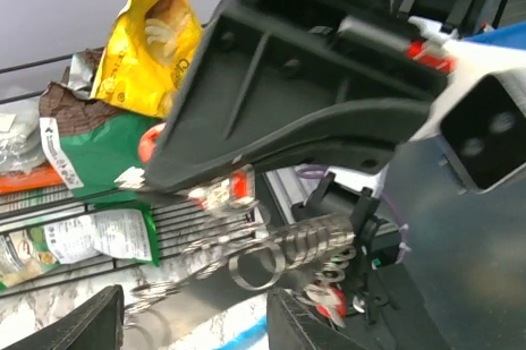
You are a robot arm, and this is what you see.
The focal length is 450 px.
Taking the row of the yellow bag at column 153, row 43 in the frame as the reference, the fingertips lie below it.
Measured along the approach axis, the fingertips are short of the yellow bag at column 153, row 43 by 393 millimeters.
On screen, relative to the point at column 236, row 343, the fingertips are higher.
